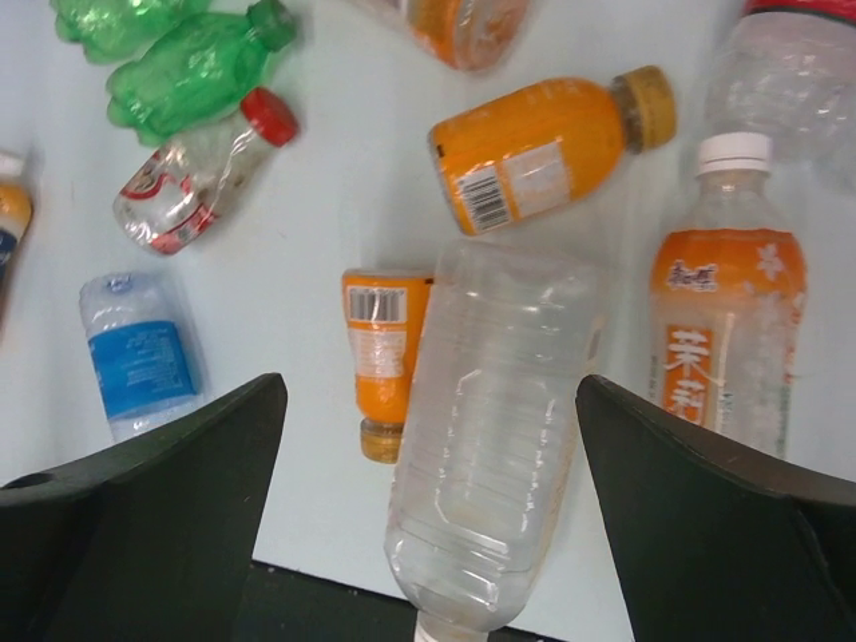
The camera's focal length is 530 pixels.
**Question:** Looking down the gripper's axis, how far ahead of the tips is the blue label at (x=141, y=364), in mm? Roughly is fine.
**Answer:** Approximately 142 mm.

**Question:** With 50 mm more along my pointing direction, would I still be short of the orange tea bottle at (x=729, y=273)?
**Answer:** Yes.

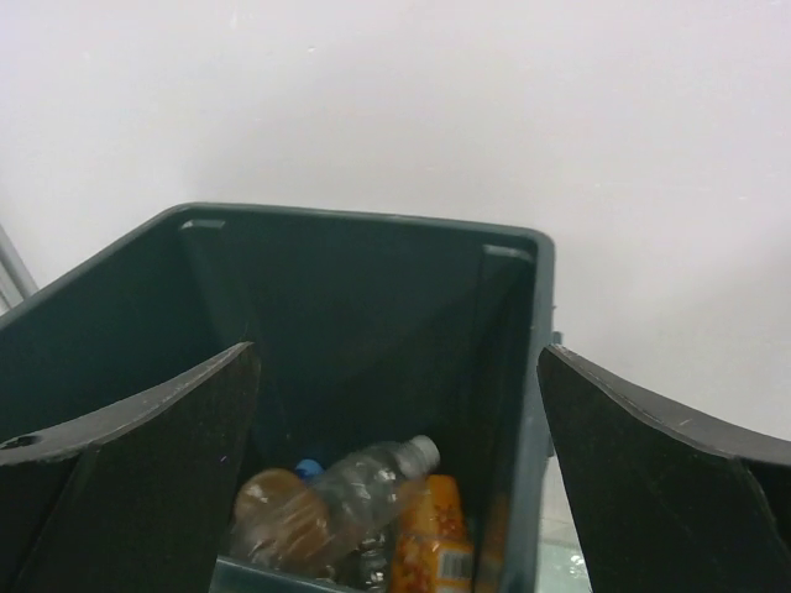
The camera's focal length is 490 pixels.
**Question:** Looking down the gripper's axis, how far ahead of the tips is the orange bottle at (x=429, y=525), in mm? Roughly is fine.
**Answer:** Approximately 26 mm.

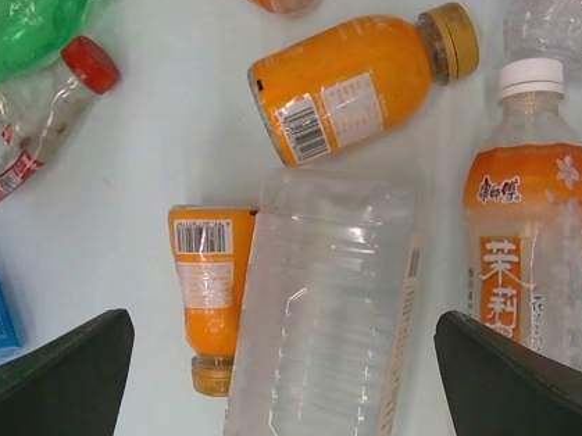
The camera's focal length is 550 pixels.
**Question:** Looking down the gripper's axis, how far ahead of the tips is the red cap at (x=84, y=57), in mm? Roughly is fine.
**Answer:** Approximately 266 mm.

